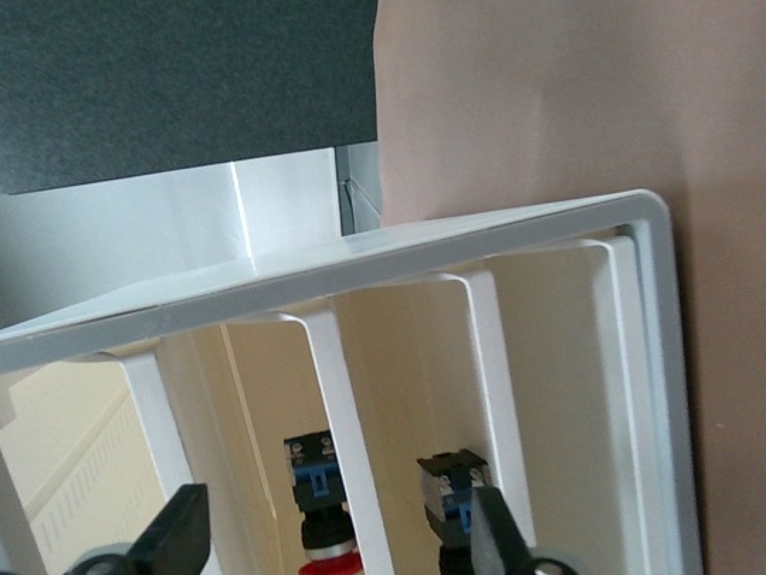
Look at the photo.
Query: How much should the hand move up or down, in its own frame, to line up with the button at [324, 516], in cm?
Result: Down: 5.8 centimetres.
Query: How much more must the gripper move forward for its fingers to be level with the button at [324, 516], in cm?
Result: 13.1 centimetres.
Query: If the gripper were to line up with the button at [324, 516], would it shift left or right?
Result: Left.
